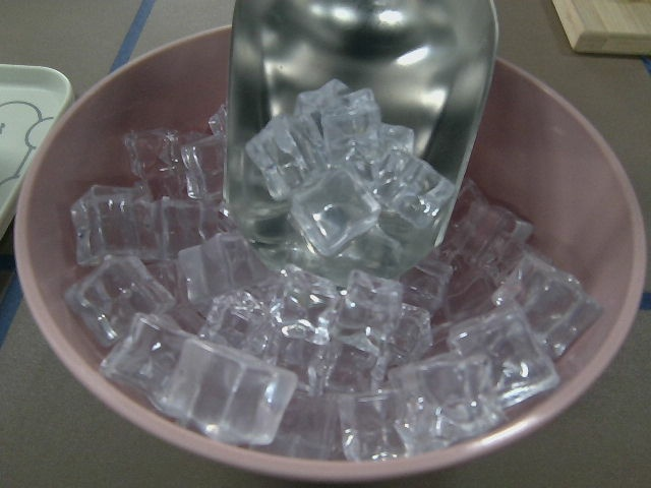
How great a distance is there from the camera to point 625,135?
1.043 ft

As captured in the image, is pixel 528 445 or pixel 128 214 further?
pixel 528 445

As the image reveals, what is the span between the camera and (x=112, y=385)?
0.122 metres

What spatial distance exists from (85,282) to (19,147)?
0.192m

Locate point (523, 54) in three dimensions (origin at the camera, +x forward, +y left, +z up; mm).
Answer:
(364, -152, 148)

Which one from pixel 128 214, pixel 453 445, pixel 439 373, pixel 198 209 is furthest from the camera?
pixel 198 209

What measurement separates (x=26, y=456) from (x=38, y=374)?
0.036m

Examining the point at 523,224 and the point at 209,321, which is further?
the point at 523,224

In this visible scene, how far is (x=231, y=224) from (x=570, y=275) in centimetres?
13.6

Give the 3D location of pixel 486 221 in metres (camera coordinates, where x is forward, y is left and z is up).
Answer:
(0.213, -0.072, 0.012)

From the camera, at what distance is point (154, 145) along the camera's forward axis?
0.663ft

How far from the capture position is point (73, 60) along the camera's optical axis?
0.344 m

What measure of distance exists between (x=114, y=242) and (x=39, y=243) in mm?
32

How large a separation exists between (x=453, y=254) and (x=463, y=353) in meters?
0.057

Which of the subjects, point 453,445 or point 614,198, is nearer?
point 453,445

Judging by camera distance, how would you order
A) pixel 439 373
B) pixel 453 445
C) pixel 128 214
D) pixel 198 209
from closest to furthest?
pixel 453 445, pixel 439 373, pixel 128 214, pixel 198 209

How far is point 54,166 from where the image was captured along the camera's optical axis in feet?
0.530

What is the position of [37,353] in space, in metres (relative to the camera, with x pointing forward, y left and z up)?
(0.225, 0.138, -0.051)

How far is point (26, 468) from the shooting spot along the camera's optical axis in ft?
0.647

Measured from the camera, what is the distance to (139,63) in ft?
0.623

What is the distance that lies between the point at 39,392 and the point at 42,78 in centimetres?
21.9

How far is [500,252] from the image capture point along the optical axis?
0.680 ft

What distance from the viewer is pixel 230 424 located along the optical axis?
0.450 ft
